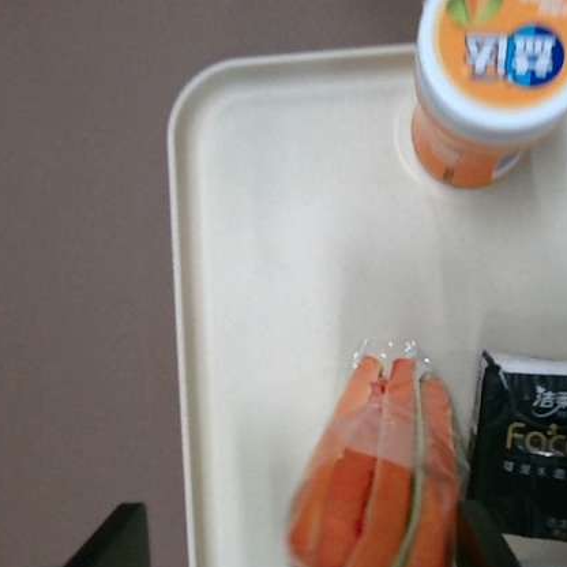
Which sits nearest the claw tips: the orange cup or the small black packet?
small black packet
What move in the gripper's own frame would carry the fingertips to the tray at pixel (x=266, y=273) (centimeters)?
left by 2.5, then up by 6.6, then forward by 9.9
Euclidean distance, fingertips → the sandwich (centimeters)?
2.2
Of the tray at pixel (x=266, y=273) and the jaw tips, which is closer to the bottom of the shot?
the jaw tips
